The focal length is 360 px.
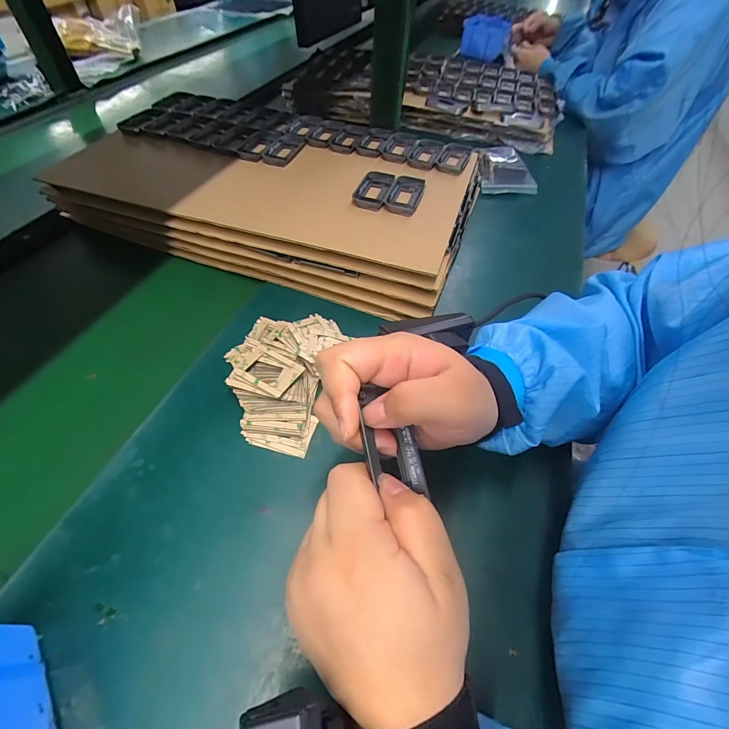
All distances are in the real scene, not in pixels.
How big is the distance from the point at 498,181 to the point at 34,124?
887 mm

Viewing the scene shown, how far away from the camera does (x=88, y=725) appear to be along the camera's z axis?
20.3 centimetres

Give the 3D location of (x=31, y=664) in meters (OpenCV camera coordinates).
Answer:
(-0.190, 0.171, 0.205)

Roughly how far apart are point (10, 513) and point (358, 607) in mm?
307

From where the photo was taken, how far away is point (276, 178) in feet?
1.630

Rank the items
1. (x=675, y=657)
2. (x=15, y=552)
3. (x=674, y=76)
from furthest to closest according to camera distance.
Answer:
(x=674, y=76), (x=15, y=552), (x=675, y=657)

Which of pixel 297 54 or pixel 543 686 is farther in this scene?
pixel 297 54

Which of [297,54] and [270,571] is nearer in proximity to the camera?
[270,571]

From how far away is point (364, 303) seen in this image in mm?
397

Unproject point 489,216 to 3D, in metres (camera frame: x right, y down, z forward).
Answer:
(0.184, -0.218, 0.529)

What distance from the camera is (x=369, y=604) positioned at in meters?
0.148

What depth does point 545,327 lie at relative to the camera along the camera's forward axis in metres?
0.273

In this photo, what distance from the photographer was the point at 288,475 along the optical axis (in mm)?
291

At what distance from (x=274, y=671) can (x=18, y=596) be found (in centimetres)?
17.4

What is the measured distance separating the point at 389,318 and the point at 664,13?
2.430 ft

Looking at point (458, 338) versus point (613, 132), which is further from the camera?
point (613, 132)

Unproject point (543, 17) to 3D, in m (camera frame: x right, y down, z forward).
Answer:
(0.410, -0.795, 0.824)

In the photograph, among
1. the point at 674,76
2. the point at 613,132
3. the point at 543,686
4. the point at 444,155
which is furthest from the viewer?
the point at 613,132

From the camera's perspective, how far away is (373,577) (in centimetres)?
15.0

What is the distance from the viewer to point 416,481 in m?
0.201

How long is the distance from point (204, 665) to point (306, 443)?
154 millimetres

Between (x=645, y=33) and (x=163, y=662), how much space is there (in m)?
1.061

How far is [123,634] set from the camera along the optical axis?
0.743ft
